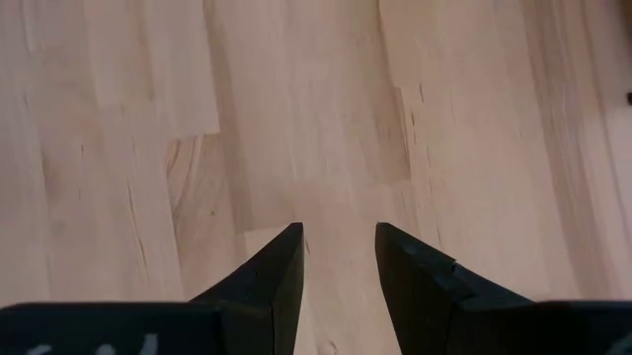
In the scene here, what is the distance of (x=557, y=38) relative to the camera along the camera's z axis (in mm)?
256

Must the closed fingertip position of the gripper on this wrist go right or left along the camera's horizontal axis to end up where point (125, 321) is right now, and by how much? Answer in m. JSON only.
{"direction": "left", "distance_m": 0.031}

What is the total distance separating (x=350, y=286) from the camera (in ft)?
0.793

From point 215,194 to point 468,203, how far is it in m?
0.195

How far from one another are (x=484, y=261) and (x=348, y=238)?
0.352 ft

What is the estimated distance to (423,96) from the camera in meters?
0.252

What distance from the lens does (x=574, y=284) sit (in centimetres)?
24.5

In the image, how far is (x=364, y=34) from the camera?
0.832 ft

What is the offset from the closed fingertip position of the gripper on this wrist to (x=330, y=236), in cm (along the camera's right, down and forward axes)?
(0.2, 2.5, 13.5)

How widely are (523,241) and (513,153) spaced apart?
0.227 ft

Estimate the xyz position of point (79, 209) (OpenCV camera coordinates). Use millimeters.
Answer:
(-179, 23, 242)

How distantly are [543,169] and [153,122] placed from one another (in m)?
0.308

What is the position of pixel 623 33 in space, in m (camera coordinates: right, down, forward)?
(0.251, -0.119, 0.257)

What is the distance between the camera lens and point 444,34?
0.836 ft

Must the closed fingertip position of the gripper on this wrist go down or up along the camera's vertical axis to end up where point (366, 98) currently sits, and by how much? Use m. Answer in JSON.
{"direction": "up", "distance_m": 0.082}

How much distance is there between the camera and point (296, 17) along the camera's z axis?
253 millimetres

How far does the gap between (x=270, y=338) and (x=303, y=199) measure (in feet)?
0.618

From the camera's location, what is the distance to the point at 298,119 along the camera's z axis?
0.249 m

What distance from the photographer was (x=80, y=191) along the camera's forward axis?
243 millimetres

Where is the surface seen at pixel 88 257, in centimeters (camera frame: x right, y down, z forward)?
(-17.1, 5.9, 24.0)

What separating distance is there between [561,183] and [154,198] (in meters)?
0.317

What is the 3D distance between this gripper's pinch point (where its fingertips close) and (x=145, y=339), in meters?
0.080
